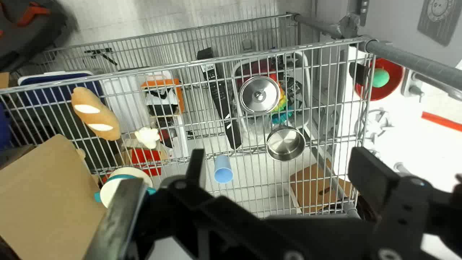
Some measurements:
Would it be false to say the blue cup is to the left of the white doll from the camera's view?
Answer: yes
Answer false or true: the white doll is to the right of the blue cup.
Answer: false
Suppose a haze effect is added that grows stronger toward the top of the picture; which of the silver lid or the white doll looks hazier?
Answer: the silver lid
